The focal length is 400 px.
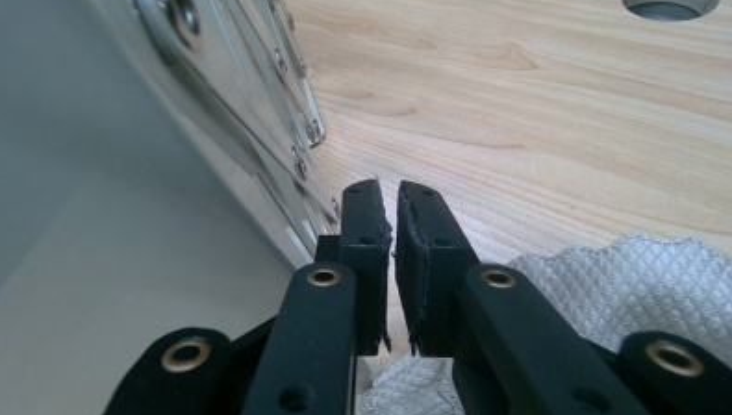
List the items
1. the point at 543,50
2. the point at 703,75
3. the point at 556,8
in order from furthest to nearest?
the point at 556,8, the point at 543,50, the point at 703,75

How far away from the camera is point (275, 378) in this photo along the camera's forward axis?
5.1 centimetres

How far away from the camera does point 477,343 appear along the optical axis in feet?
0.23

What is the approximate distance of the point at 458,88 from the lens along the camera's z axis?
24.4 cm

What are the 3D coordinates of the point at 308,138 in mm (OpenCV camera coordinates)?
(-34, -41, 234)

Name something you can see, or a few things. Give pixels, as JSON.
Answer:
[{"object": "white quilted cloth", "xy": [647, 286]}]

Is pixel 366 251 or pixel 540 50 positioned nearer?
pixel 366 251

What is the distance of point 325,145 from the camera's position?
0.24 m

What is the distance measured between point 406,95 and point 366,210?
17.2 centimetres

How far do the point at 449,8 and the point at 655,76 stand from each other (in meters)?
0.14

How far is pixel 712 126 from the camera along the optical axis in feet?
0.64

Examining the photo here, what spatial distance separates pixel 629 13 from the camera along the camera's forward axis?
25.2 centimetres

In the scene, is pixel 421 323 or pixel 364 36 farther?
pixel 364 36

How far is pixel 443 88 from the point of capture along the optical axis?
24.7 cm

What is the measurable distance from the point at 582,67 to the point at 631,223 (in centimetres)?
10.5

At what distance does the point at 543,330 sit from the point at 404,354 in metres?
0.11

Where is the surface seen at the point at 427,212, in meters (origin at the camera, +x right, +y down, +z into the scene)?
(0.014, 0.001, 0.092)

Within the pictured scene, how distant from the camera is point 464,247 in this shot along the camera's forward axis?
0.257 ft
